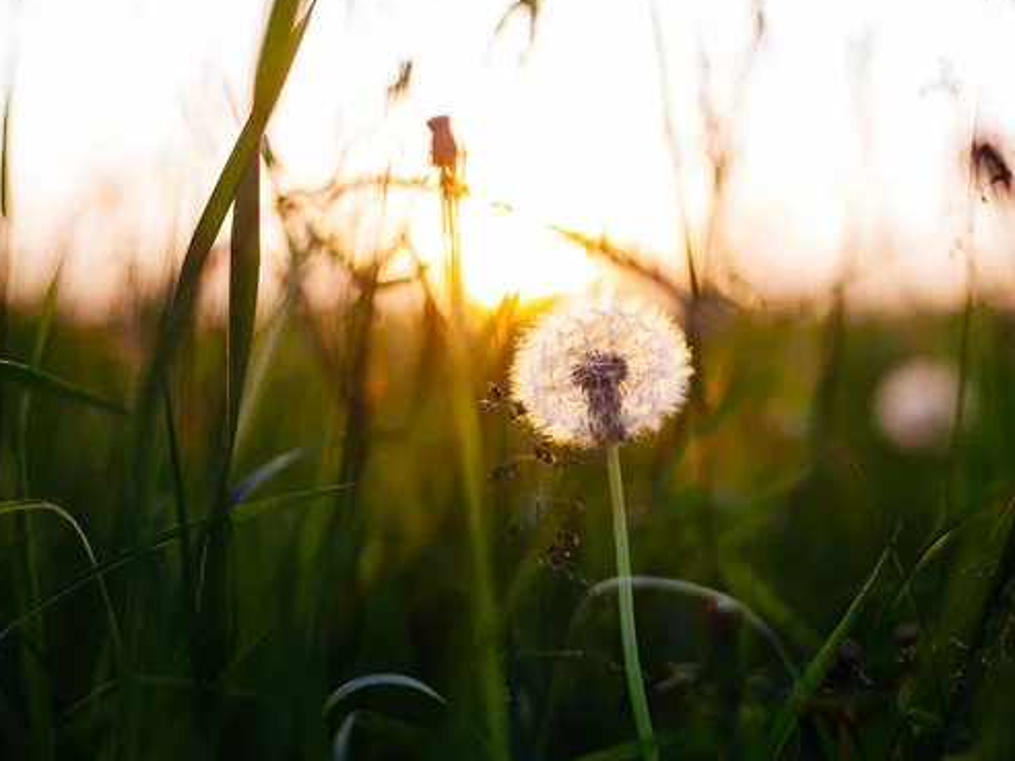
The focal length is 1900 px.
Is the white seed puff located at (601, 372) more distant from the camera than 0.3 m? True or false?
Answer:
True.
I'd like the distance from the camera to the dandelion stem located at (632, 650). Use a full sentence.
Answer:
The depth of the dandelion stem located at (632, 650) is 0.427 m.
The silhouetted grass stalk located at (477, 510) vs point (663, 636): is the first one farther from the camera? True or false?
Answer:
False.
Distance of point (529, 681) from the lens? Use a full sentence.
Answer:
Relative to the camera, point (529, 681) sits at a depth of 0.509 m.
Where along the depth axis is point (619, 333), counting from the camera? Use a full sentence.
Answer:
The distance between the camera and point (619, 333) comes out to 0.550 m.
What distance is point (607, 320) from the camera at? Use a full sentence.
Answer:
The camera sees point (607, 320) at a depth of 0.553 m.
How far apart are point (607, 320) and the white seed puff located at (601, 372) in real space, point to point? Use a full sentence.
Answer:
The Euclidean distance from point (607, 320) to the white seed puff located at (601, 372) measures 0.028 m.
